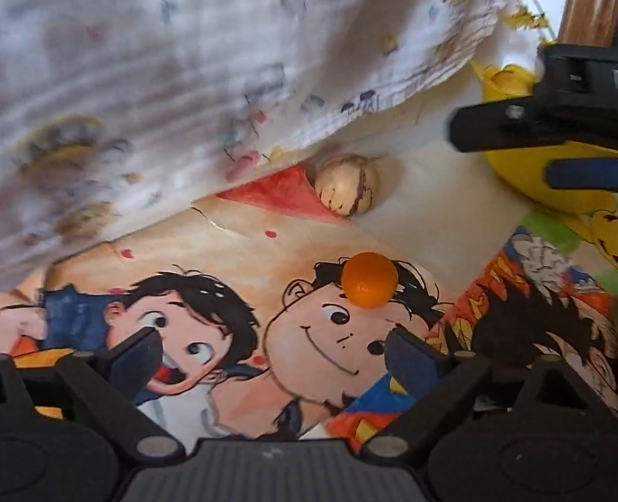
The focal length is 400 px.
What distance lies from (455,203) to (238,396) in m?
0.251

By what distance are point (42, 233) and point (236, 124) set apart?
0.108m

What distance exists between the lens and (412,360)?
0.122 meters

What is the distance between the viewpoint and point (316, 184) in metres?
0.288

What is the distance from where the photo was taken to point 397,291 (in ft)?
0.801

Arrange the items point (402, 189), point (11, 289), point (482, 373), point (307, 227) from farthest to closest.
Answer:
point (402, 189) > point (307, 227) > point (11, 289) > point (482, 373)

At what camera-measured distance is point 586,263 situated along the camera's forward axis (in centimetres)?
29.5

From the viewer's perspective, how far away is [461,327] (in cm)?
22.7

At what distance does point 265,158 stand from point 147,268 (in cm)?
9.8

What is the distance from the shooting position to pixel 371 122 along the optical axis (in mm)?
328

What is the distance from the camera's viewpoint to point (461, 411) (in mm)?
77

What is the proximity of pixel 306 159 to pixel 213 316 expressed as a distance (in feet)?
0.502

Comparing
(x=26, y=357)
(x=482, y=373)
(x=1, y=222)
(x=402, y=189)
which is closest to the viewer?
(x=482, y=373)

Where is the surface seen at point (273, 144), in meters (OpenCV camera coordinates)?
(-0.021, -0.065, 0.232)

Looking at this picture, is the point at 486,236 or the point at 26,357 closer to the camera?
the point at 26,357

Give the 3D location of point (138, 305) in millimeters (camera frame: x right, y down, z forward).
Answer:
(-93, 31, 200)

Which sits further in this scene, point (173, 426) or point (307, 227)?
point (307, 227)

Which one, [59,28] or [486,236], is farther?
[486,236]

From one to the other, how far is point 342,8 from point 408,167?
0.206 metres

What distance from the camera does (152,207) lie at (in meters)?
0.188

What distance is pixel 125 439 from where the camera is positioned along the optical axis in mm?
59

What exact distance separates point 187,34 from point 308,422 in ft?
0.577

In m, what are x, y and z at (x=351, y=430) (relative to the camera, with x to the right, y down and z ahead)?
(0.020, 0.081, 0.164)
